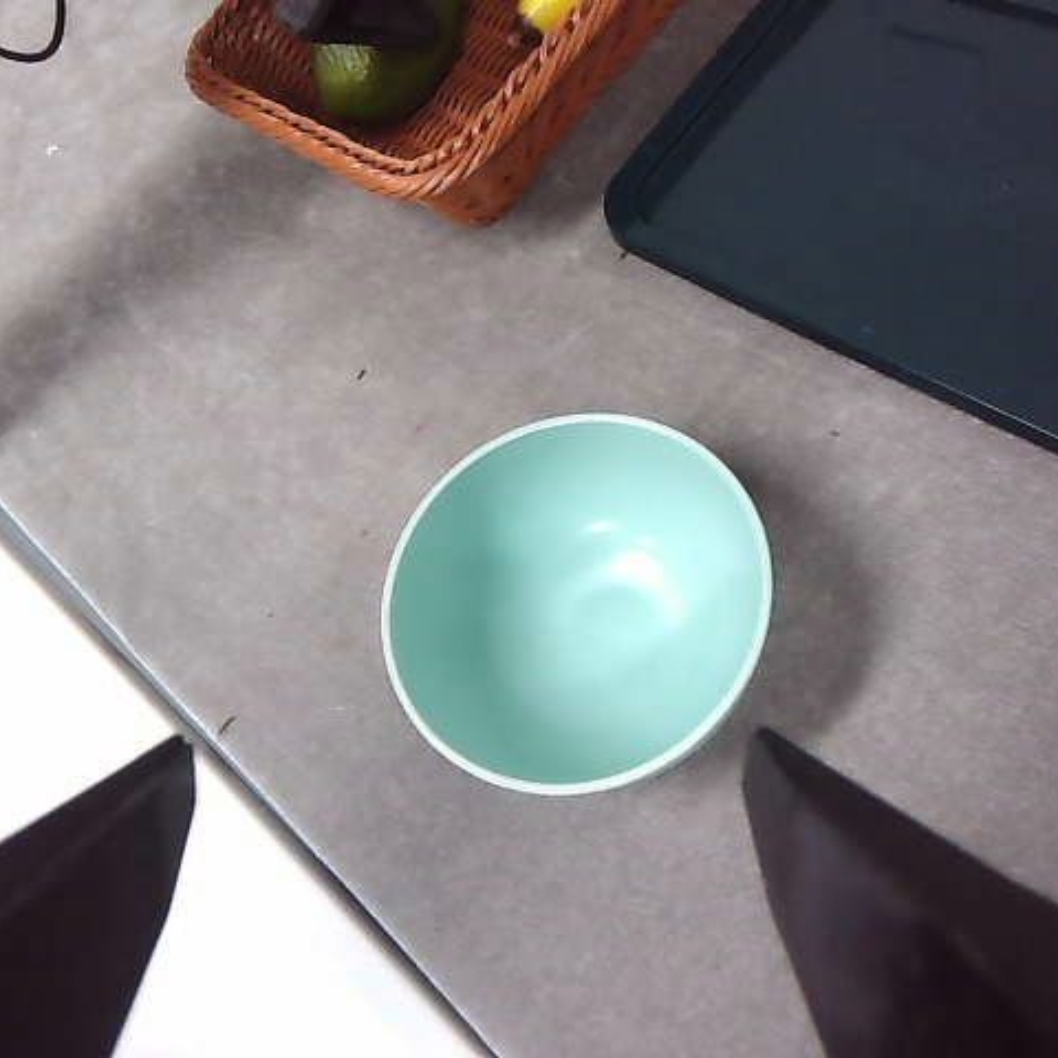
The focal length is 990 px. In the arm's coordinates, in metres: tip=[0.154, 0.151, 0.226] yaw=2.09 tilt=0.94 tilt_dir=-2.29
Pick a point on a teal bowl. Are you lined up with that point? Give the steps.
Teal bowl: pixel (578, 602)
Going straight down, the gripper lands at: (751, 942)
Error right in the picture ≈ -0.043 m
Error up in the picture ≈ 0.110 m
Picture right, in the arm's axes = (cos(yaw), sin(yaw)) = (cos(2.09), sin(2.09)) = (-0.496, 0.868)
Picture up, in the arm's axes = (-sin(yaw), cos(yaw)) = (-0.868, -0.496)
Move = error right × picture right + error up × picture up = -0.043 × (-0.496, 0.868) + 0.110 × (-0.868, -0.496) = (-0.074, -0.092) m
Goal = tip + move = (0.154, 0.151) + (-0.074, -0.092) = (0.080, 0.059) m
Length of the move = √((-0.074)² + (-0.092)²) = 0.118 m
Lined up (within 0.02 m)? 0.118 ≥ 0.02, so no
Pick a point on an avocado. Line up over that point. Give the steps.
Avocado: pixel (375, 76)
Going straight down, the gripper lands at: (751, 942)
Error right in the picture ≈ -0.112 m
Error up in the picture ≈ 0.360 m
Picture right, in the arm's axes = (cos(yaw), sin(yaw)) = (cos(2.09), sin(2.09)) = (-0.496, 0.868)
Picture up, in the arm's axes = (-sin(yaw), cos(yaw)) = (-0.868, -0.496)
Move = error right × picture right + error up × picture up = -0.112 × (-0.496, 0.868) + 0.360 × (-0.868, -0.496) = (-0.257, -0.276) m
Goal = tip + move = (0.154, 0.151) + (-0.257, -0.276) = (-0.103, -0.125) m
Length of the move = √((-0.257)² + (-0.276)²) = 0.377 m
Already lined up (within 0.02 m)? 0.377 ≥ 0.02, so no
